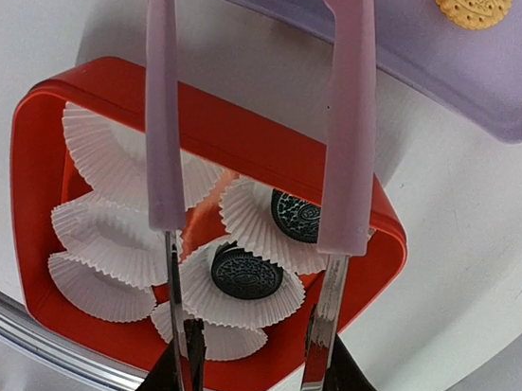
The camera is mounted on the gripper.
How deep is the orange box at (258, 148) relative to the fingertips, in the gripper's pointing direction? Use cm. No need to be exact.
The orange box at (258, 148) is 6 cm ahead.
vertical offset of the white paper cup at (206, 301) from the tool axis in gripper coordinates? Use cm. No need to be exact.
The up/down offset of the white paper cup at (206, 301) from the tool axis, in the end effector's frame, is 8 cm down.
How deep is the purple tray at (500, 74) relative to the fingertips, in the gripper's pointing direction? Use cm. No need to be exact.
The purple tray at (500, 74) is 9 cm ahead.
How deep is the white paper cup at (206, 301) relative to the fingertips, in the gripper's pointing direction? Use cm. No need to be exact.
The white paper cup at (206, 301) is 8 cm ahead.
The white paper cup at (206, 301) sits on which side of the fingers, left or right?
Hmm, left.
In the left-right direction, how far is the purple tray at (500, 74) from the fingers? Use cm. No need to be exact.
Close to 14 cm right.
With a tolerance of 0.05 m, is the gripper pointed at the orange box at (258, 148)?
Yes.
